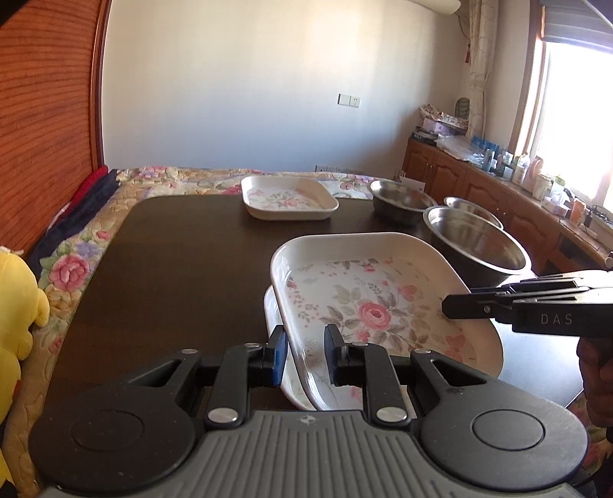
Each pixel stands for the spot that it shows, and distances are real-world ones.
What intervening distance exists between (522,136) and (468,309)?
6.674 ft

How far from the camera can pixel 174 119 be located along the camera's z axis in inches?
65.66

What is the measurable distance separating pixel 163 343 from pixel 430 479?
22.1 cm

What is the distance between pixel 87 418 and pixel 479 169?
1.92m

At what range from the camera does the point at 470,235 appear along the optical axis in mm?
405

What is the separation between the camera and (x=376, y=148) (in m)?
2.11

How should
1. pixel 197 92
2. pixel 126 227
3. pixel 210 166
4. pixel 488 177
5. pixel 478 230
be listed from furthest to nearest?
pixel 210 166 → pixel 197 92 → pixel 488 177 → pixel 478 230 → pixel 126 227

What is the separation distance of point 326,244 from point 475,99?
2.23 m

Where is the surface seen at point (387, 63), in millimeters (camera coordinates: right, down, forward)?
(591, -1553, 1711)

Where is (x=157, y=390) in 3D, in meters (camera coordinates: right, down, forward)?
(-0.042, 0.034, 0.065)

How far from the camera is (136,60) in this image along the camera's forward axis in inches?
51.76

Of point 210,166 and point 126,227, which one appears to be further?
point 210,166

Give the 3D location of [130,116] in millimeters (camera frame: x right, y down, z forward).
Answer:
(-1296, -1091, 1548)

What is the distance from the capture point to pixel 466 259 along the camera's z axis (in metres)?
0.29

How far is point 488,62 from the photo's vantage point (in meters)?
1.40

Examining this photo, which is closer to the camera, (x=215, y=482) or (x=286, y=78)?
(x=215, y=482)

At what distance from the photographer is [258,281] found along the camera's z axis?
0.29 meters

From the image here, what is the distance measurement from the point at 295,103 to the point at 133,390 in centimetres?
212.5

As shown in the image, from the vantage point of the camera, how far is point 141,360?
188 millimetres

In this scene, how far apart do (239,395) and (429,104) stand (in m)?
2.51

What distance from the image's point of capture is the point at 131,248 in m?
0.31

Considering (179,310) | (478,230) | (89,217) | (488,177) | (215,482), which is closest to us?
(215,482)

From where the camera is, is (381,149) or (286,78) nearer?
(286,78)
